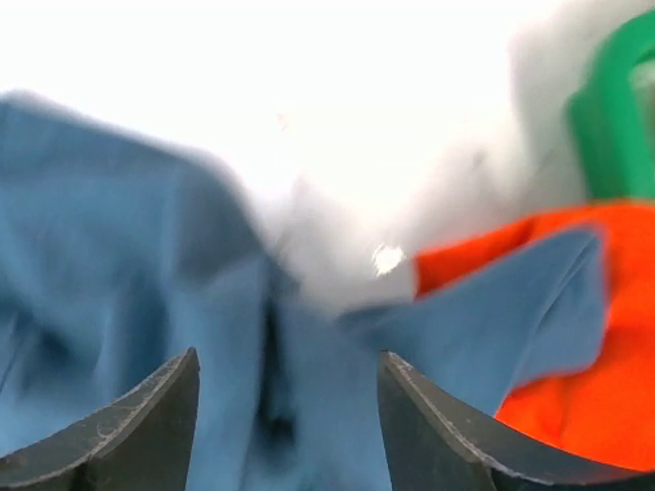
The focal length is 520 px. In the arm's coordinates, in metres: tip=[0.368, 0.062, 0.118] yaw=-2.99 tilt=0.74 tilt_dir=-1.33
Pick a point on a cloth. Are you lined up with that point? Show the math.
Cloth: at (639, 411)
Spot straight below the gripper: (298, 331)
Gap right in the image ≈ 0.118 m
Gap up in the image ≈ -0.024 m
Image right, in the arm's axes = (cos(yaw), sin(yaw)) = (cos(-2.99), sin(-2.99)) = (-0.989, -0.151)
Image up, in the arm's axes = (-sin(yaw), cos(yaw)) = (0.151, -0.989)
Move = gap right × image right + gap up × image up = 0.118 × (-0.989, -0.151) + (-0.024) × (0.151, -0.989) = (-0.120, 0.006) m
Goal = tip + move = (0.368, 0.062) + (-0.120, 0.006) = (0.248, 0.068) m
Distance to move = √((-0.120)² + 0.006²) = 0.120 m
Lined up (within 0.02 m)? 0.120 ≥ 0.02, so no
